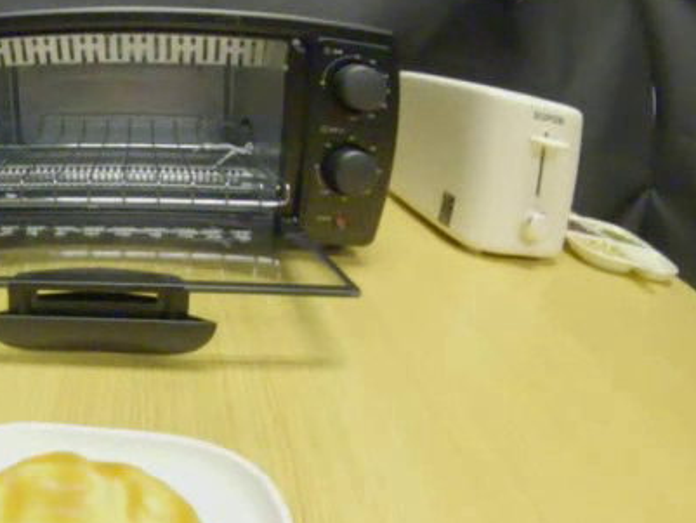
<question>What's the distance to the point at (223, 430) from the camera position?</question>
<answer>approx. 21.8 centimeters</answer>
<question>Depth check: which is nearer the camera, the point at (82, 504) or the point at (25, 360)?</question>
<answer>the point at (82, 504)</answer>
<question>What's the depth of the point at (287, 185) in this frame?</question>
<answer>approx. 40.1 centimeters</answer>
<question>Does the gap between the lens and the point at (122, 384) exceed 40 centimeters?</question>
<answer>no</answer>
<question>For this image, determine the depth of the point at (264, 397).</question>
<answer>approx. 24.6 centimeters</answer>
<question>What's the distance to the point at (172, 386) from the camera position?</question>
<answer>approx. 23.7 centimeters</answer>
